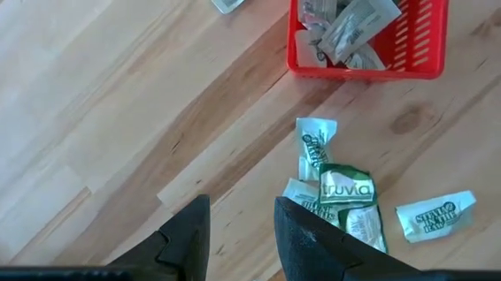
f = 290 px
In pixel coordinates where y counts downward from the top row, which of the pale packet at 368,14 or the green-labelled packet at 346,182 has the larger y value?
the green-labelled packet
Ranking the objects by how close they appear to the image's bottom edge, closest first, does the pale packet at 368,14 rank above the green-labelled packet at 346,182?
no
